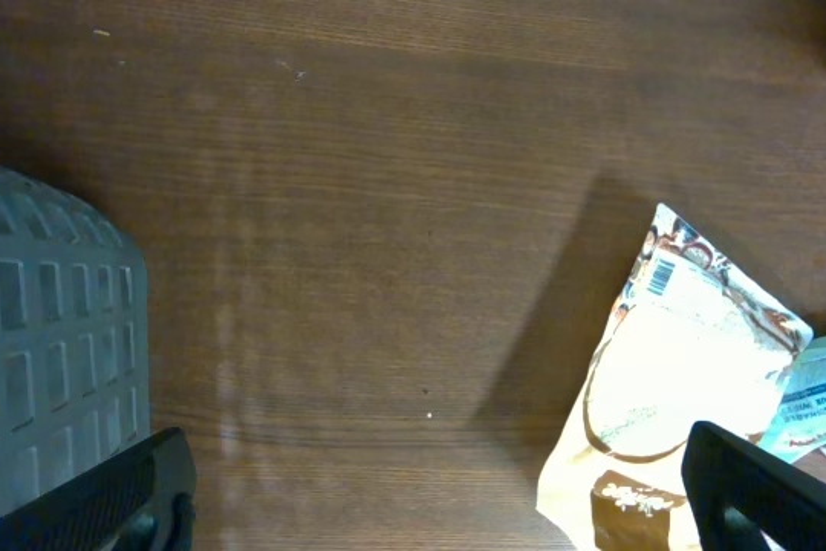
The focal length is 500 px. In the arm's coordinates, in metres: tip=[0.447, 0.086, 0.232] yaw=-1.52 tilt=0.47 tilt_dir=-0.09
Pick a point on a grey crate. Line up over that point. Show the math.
Grey crate: at (48, 268)
Going straight down, the gripper lands at: (416, 328)
Gap right in the image ≈ -0.162 m
Gap up in the image ≈ 0.036 m
Image right, in the arm's axes = (cos(yaw), sin(yaw)) = (cos(-1.52), sin(-1.52)) = (0.051, -0.999)
Image up, in the arm's axes = (-sin(yaw), cos(yaw)) = (0.999, 0.051)
Move = gap right × image right + gap up × image up = -0.162 × (0.051, -0.999) + 0.036 × (0.999, 0.051) = (0.028, 0.164) m
Goal = tip + move = (0.447, 0.086) + (0.028, 0.164) = (0.475, 0.250) m
Length of the move = √(0.028² + 0.164²) = 0.166 m
Already lined up (within 0.02 m)? 0.166 ≥ 0.02, so no
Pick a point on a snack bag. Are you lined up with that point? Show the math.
Snack bag: at (704, 342)
Going straight down, the gripper lands at: (416, 328)
Gap right in the image ≈ 0.183 m
Gap up in the image ≈ -0.006 m
Image right, in the arm's axes = (cos(yaw), sin(yaw)) = (cos(-1.52), sin(-1.52)) = (0.051, -0.999)
Image up, in the arm's axes = (-sin(yaw), cos(yaw)) = (0.999, 0.051)
Move = gap right × image right + gap up × image up = 0.183 × (0.051, -0.999) + (-0.006) × (0.999, 0.051) = (0.003, -0.183) m
Goal = tip + move = (0.447, 0.086) + (0.003, -0.183) = (0.450, -0.097) m
Length of the move = √(0.003² + (-0.183)²) = 0.183 m
Lined up (within 0.02 m)? 0.183 ≥ 0.02, so no
